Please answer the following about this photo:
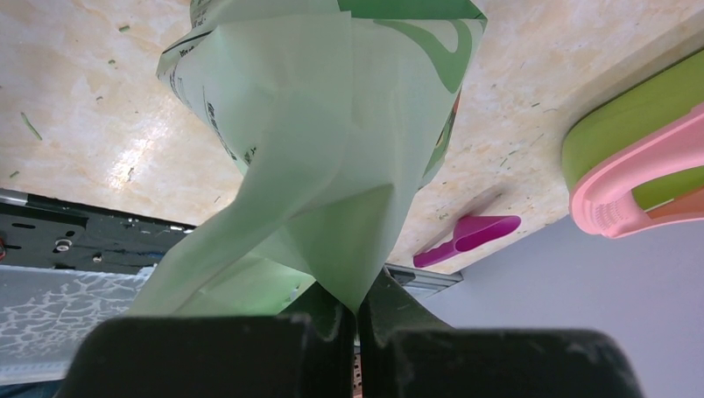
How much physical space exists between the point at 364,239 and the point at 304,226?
0.054 feet

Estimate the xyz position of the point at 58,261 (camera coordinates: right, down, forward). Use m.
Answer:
(-0.302, 0.064, 0.389)

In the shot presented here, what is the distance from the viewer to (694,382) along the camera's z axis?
2.111 ft

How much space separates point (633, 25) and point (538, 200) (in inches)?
14.05

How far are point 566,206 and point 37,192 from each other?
31.30 inches

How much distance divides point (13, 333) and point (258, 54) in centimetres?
65.1

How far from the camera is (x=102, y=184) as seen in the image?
336 millimetres

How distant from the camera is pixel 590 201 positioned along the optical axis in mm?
441

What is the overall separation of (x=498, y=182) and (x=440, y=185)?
0.105 m

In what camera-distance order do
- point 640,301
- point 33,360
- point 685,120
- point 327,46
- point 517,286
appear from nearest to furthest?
point 327,46 → point 685,120 → point 33,360 → point 640,301 → point 517,286

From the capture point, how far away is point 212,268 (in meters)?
0.101

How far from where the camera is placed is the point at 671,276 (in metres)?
0.693

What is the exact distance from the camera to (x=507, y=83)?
1.200ft

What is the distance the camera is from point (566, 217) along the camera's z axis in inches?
31.76

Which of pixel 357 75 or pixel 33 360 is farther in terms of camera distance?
pixel 33 360

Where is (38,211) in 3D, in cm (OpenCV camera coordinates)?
(-27.9, 1.1, 33.8)

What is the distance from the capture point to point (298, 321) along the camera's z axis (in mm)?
35

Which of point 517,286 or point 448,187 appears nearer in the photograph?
point 448,187

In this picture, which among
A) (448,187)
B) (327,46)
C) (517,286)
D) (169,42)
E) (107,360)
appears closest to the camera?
(107,360)

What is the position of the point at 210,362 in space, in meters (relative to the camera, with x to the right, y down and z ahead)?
(-0.012, 0.014, 0.031)

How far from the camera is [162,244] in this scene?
0.440 m

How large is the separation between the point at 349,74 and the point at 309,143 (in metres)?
0.019

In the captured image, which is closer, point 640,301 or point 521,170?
point 521,170
